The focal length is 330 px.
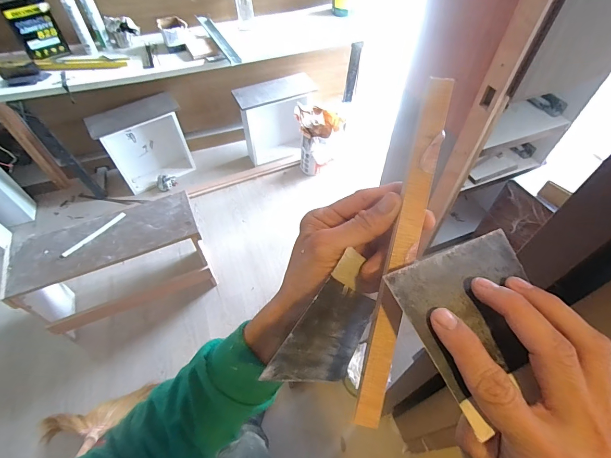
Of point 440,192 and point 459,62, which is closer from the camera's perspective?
point 459,62

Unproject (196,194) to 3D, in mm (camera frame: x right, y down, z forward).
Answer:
(-701, -222, 2101)

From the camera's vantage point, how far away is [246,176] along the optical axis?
2219mm

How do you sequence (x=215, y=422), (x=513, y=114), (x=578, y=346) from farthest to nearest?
(x=513, y=114) > (x=215, y=422) > (x=578, y=346)

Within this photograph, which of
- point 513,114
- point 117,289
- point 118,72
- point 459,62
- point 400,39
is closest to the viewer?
point 459,62

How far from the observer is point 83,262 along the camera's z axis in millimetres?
1271

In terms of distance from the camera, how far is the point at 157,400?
0.942ft

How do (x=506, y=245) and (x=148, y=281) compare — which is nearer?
(x=506, y=245)

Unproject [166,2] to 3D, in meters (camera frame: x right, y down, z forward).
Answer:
(-0.700, -1.139, 1.649)

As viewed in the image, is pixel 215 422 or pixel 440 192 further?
pixel 440 192

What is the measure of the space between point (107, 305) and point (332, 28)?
78.51 inches

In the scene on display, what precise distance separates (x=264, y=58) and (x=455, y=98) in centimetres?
121.3

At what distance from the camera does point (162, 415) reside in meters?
0.279

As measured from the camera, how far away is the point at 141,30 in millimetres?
1690

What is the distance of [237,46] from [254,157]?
2.227ft

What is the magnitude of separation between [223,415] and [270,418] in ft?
4.022

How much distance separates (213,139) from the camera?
2413 millimetres

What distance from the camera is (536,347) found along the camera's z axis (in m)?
0.175

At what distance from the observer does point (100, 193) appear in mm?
2284

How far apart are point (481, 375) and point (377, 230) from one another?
4.10 inches

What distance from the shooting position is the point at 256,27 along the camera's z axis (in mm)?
1808

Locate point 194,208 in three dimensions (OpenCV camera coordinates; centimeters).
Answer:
(-69.2, -12.9, 204.4)

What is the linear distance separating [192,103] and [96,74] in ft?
2.074
